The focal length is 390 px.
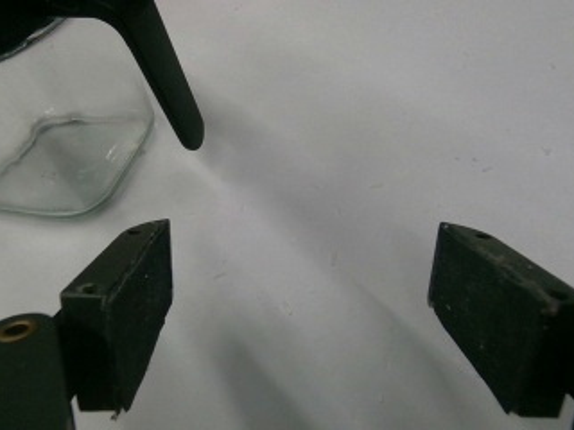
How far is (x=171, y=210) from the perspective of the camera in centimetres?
14.9

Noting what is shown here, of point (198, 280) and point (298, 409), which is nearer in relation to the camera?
point (298, 409)

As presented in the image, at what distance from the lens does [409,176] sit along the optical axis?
0.153 metres

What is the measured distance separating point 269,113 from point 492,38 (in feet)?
0.415

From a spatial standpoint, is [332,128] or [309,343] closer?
[309,343]

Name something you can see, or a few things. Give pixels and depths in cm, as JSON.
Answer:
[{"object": "jar", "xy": [47, 135], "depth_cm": 17.9}]

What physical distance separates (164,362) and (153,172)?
0.081 m

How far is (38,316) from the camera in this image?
6.1cm

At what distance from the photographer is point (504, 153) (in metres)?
0.158

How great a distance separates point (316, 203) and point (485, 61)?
0.398 ft

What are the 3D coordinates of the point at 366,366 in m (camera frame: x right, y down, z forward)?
(0.022, 0.043, 0.111)

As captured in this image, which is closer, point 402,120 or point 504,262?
point 504,262

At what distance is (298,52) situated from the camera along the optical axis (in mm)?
212

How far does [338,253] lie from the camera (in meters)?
0.134

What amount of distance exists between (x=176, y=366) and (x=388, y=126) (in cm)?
12.7

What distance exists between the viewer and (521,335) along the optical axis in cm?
6.8

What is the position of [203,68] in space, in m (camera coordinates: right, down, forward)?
(-0.045, -0.079, 0.209)

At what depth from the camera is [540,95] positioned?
17.7 cm
